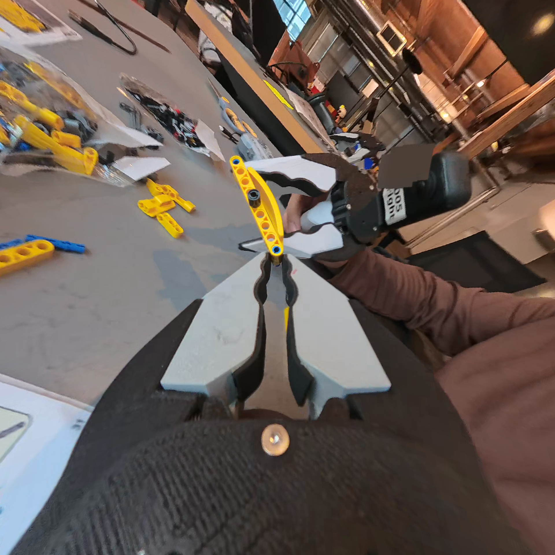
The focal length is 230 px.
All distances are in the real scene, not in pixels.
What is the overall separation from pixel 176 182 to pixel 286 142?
50.1cm

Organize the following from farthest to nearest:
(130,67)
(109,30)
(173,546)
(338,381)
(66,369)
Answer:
1. (109,30)
2. (130,67)
3. (66,369)
4. (338,381)
5. (173,546)

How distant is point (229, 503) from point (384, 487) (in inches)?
1.12

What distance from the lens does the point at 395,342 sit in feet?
0.252

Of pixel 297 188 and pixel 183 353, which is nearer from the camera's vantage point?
pixel 183 353

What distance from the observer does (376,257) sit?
1.212 feet

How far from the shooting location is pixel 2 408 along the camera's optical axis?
88 millimetres

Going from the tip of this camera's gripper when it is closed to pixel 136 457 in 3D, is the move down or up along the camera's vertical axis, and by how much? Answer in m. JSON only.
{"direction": "down", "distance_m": 0.051}

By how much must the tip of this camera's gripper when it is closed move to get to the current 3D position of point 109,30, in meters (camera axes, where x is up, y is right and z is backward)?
(0.351, -0.249, -0.193)

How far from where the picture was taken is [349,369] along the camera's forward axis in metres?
0.068

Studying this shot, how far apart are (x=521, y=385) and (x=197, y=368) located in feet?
1.131

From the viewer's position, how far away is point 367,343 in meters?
0.076

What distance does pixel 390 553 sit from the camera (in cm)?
3.7

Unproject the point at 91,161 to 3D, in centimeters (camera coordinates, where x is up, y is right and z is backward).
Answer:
(8.7, -14.0, -17.5)

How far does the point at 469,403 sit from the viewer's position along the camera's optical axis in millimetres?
259

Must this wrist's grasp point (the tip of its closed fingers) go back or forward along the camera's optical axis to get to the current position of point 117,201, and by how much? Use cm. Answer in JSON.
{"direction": "forward", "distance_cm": 2.8}

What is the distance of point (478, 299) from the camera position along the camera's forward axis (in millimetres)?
364

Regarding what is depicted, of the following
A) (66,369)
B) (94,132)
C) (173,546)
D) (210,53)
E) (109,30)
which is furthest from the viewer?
(210,53)

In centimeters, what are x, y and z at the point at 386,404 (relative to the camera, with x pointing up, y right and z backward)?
(-3.3, 2.8, -6.0)

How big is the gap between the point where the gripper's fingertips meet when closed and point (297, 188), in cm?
10.1

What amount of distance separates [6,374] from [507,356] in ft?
1.411

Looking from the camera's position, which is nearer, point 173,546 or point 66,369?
point 173,546

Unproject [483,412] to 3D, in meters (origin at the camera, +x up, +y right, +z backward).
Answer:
(-0.142, 0.216, -0.245)

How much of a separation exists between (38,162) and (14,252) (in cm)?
7.8

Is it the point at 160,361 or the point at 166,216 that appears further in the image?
the point at 166,216

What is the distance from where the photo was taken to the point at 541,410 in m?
0.219

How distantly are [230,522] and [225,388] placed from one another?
0.029 meters
